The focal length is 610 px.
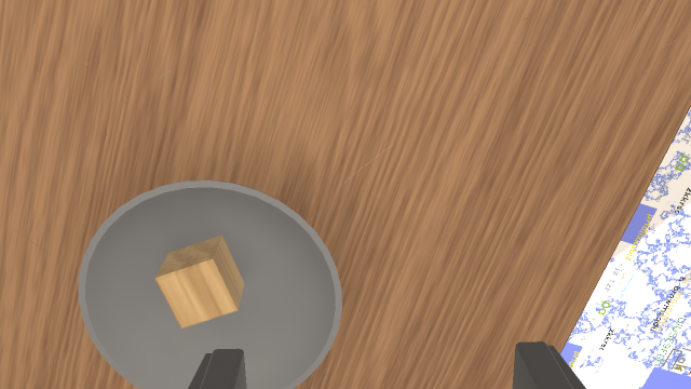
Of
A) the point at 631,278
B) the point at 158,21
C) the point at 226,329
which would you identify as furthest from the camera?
the point at 631,278

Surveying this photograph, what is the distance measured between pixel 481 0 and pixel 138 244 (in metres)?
0.19

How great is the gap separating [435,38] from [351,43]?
3.6 cm

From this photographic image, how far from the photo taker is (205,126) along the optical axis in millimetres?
274

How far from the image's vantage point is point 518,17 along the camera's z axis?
10.31 inches

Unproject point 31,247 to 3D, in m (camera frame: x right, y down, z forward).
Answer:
(-0.149, 0.025, 0.292)

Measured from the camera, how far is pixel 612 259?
3.614 feet

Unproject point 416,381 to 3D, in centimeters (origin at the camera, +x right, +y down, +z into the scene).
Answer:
(3.7, 9.9, 32.6)

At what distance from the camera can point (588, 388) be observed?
3.931 feet

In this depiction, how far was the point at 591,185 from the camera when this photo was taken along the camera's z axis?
0.29 meters

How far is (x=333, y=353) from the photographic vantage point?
1.043 feet

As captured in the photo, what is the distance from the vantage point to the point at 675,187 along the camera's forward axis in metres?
1.06

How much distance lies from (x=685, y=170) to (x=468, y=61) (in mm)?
939

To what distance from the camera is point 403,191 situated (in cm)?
28.8

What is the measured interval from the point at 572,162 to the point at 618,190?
2.8 centimetres

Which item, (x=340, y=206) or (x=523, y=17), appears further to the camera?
(x=340, y=206)

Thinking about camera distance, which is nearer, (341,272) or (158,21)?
(158,21)
